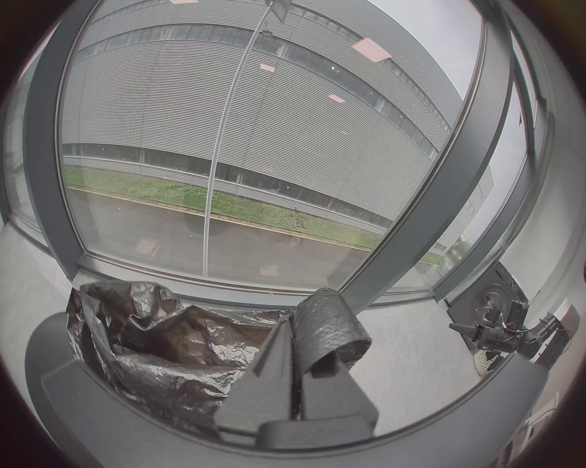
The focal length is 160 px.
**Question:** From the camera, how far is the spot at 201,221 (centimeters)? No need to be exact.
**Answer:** 46

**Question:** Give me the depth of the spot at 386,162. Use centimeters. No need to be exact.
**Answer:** 45

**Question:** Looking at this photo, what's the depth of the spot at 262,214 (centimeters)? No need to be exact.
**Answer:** 49

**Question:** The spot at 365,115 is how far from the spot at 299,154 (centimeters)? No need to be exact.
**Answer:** 22

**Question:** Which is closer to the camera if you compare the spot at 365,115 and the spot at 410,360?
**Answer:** spot at 365,115

